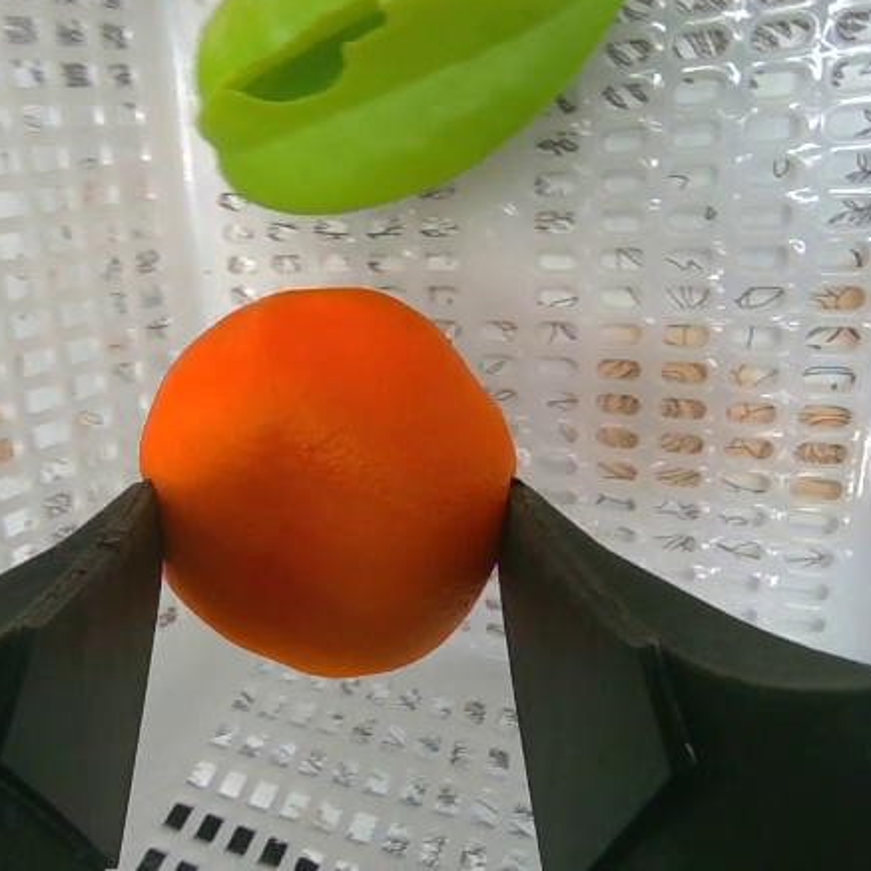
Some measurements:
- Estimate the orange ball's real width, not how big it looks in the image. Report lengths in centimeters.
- The true width of the orange ball is 6.5 centimetres.
